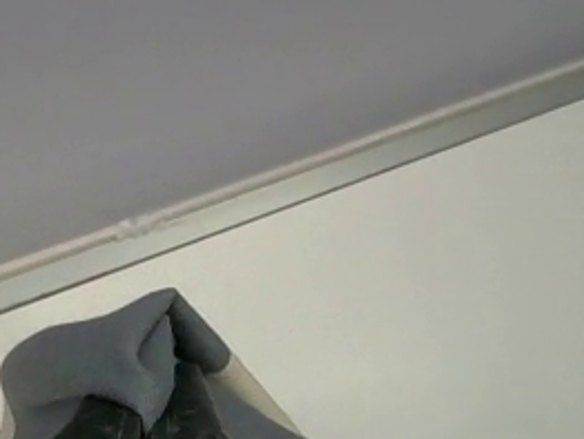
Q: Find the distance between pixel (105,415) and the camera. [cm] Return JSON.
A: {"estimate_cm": 10.6}
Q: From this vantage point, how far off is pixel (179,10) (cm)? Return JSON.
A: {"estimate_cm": 45.6}
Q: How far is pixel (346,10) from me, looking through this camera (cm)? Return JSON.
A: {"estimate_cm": 52.4}
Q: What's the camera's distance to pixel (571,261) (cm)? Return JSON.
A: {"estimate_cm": 62.3}
